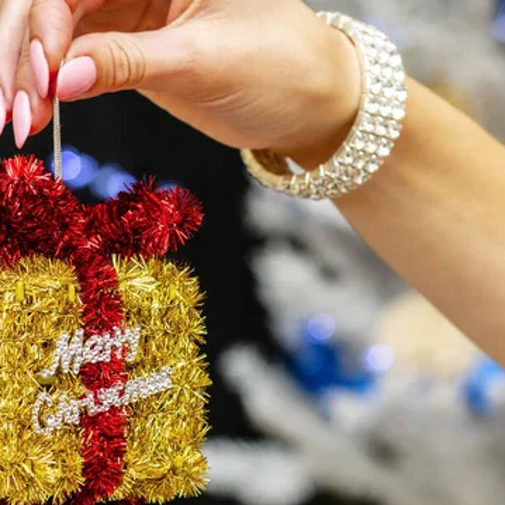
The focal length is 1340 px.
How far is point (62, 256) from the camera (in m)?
0.424
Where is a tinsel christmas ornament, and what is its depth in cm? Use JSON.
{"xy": [64, 349], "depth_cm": 42.0}
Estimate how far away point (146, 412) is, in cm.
43.3
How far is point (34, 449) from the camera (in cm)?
41.4
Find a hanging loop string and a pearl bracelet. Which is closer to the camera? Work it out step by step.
Hanging loop string: at (56, 138), depth: about 42.5 cm
Pearl bracelet: at (360, 134), depth: about 47.6 cm
Comparison: 42.5 < 47.6
Closer to the camera: hanging loop string
